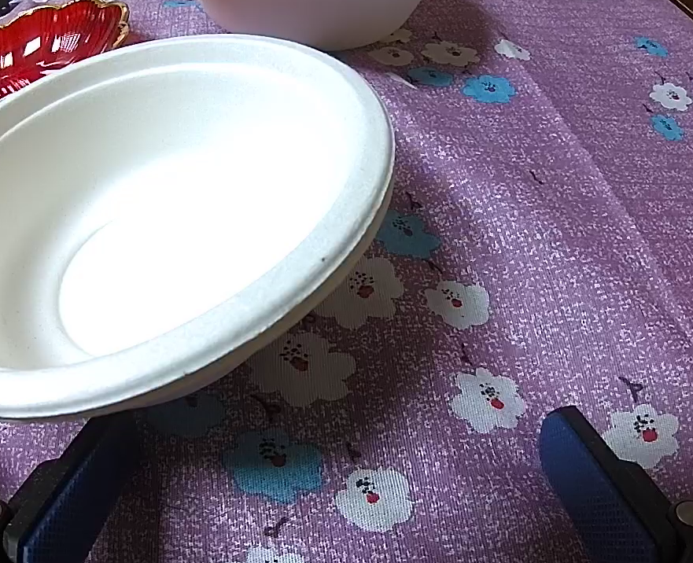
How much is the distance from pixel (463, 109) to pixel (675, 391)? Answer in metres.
approximately 0.137 m
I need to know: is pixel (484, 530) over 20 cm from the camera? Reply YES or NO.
NO
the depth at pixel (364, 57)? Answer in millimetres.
approximately 211 mm
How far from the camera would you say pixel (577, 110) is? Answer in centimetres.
approximately 19.5 cm
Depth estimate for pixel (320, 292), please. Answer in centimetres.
approximately 7.7 cm
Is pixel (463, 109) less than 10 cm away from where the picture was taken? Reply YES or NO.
NO
